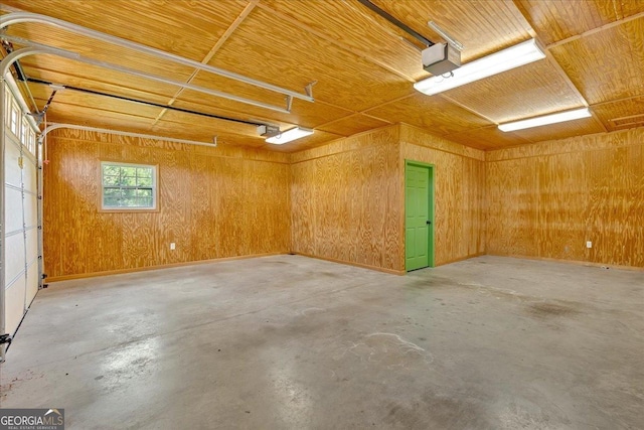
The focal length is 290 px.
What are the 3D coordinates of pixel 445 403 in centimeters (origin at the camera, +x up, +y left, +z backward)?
(-120, -79, -187)

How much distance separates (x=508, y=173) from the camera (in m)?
7.43

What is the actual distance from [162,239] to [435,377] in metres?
5.87

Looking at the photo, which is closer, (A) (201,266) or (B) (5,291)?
(B) (5,291)

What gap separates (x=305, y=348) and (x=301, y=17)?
2.81 metres

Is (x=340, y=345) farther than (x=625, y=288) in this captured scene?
No

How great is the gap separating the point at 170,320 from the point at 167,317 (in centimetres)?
12

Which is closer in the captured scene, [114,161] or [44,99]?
[44,99]

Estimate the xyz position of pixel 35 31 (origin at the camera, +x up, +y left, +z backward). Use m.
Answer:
(1.62, 2.53, -2.59)

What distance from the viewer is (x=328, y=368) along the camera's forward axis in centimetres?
227

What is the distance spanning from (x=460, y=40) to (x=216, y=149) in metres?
5.62

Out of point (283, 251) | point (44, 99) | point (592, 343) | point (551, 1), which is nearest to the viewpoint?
point (551, 1)

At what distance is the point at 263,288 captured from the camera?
4582 millimetres

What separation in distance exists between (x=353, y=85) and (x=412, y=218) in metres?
2.98

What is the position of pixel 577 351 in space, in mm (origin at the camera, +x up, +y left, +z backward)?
(-1174, -2188, -2512)

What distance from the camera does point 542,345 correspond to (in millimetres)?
2627

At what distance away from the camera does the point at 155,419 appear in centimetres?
173

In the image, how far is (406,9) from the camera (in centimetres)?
232

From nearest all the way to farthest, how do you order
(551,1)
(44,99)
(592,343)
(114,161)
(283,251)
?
(551,1) < (592,343) < (44,99) < (114,161) < (283,251)

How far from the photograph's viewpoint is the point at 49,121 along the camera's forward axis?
5.01m

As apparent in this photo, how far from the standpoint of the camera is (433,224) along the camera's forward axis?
6.18 m

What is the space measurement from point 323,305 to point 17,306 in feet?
10.9

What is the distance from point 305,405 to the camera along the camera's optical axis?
72.8 inches
